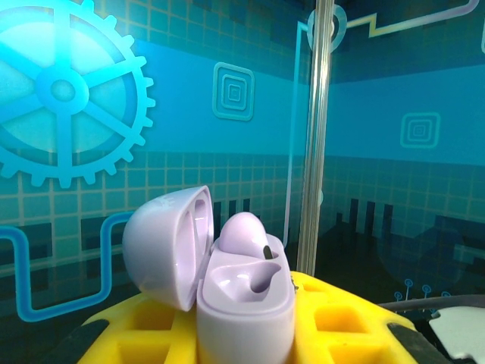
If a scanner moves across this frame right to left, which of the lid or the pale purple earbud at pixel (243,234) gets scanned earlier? The pale purple earbud
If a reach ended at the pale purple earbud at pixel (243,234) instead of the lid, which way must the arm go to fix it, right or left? Left
